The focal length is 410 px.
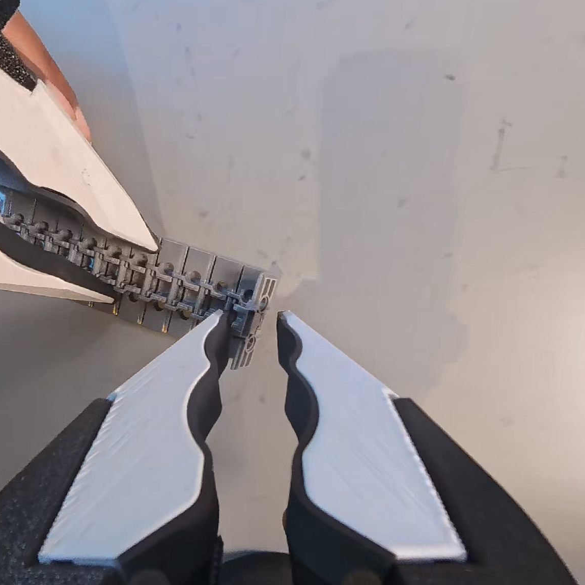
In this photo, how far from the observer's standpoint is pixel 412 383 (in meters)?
0.162

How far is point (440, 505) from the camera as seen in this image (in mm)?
68

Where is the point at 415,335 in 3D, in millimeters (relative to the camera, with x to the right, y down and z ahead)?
(46, 19, 162)

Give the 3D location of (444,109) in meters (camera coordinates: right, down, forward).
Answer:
(0.051, -0.060, 0.160)

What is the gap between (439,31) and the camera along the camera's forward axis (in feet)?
0.526

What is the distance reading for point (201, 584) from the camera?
16.2 cm

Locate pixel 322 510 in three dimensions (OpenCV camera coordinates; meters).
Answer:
(0.005, 0.038, 0.065)

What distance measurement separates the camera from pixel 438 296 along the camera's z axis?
0.527ft

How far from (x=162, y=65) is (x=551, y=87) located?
0.453 feet

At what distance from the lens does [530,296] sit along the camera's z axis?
0.514 feet

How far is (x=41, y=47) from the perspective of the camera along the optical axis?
0.488 ft

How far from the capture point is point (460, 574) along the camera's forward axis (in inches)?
2.24

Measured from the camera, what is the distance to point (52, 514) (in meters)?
0.060

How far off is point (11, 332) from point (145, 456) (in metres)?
0.153

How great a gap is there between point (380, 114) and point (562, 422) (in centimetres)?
13.1
